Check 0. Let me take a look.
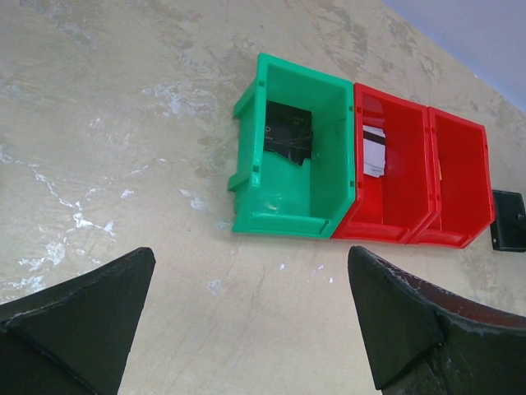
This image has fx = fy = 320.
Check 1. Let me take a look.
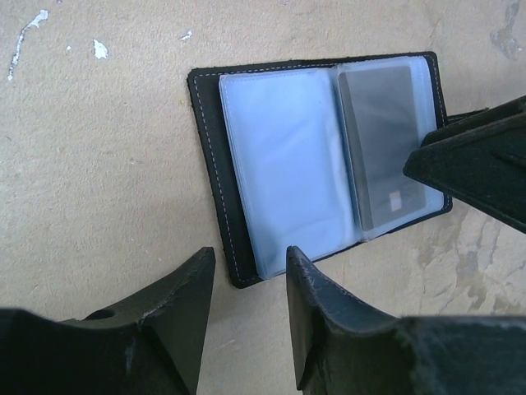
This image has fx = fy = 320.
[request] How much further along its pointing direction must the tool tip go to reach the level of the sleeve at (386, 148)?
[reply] around 2.3 in
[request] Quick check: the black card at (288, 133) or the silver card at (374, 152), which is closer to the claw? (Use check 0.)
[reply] the black card
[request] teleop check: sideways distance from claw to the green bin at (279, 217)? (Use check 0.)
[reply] 0.9 in right
